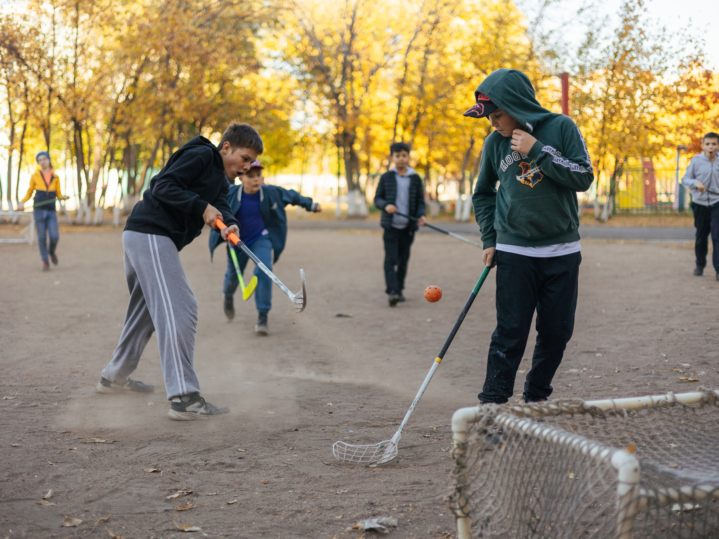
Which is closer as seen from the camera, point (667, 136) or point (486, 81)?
point (486, 81)

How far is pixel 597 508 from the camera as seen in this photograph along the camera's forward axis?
9.79ft

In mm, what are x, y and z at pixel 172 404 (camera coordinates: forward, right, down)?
(4285, -1175, 847)

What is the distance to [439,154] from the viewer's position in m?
37.0

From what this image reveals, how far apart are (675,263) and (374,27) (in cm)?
1764

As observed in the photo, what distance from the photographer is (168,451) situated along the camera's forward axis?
373 centimetres

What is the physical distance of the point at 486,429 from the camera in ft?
7.86

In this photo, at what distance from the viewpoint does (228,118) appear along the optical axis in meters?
27.0

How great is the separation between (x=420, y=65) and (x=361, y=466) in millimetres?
24759

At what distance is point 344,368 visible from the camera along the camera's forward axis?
5819 millimetres

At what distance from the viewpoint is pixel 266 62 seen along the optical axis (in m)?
28.3

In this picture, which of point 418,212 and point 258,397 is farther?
point 418,212

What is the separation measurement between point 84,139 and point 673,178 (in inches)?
1107

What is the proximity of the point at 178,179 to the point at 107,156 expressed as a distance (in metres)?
25.0

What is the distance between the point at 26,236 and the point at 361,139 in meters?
14.6

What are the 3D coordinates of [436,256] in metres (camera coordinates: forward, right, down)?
(14.99, 1.68, -0.29)

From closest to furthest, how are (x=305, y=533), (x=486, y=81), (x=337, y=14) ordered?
(x=305, y=533) < (x=486, y=81) < (x=337, y=14)

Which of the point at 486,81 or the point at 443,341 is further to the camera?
the point at 443,341

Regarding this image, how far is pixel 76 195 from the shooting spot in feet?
79.5

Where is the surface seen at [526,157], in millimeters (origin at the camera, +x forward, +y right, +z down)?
(3577, 866, -579)

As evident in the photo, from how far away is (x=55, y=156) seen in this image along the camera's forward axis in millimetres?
35800

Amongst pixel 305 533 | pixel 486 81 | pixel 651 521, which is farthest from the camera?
pixel 486 81

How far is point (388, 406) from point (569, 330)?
1.49 m
